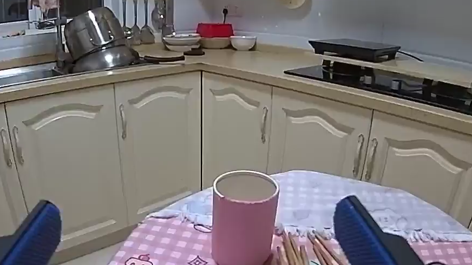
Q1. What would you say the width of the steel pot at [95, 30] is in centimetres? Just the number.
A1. 26.8

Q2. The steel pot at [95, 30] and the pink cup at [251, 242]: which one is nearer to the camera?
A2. pink cup

